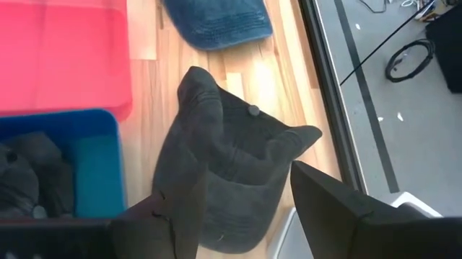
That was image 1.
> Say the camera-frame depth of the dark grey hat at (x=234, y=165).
25.5 centimeters
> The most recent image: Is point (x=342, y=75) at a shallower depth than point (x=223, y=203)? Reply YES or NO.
NO
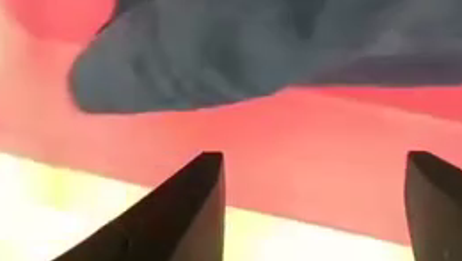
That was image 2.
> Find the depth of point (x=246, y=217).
28.6 centimeters
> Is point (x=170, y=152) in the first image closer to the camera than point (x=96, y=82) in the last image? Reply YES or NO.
NO
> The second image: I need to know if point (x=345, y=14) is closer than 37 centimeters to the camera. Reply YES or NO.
YES
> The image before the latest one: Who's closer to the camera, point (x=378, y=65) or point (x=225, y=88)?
Point (x=225, y=88)
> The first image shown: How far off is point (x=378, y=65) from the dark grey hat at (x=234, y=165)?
181.3 centimeters
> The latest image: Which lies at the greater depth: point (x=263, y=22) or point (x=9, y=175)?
Point (x=9, y=175)
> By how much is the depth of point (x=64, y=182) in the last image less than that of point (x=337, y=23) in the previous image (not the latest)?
137.8 centimeters
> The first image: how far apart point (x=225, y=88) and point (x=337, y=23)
170.4 centimeters
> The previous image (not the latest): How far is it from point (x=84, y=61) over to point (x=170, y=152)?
16.5 centimeters
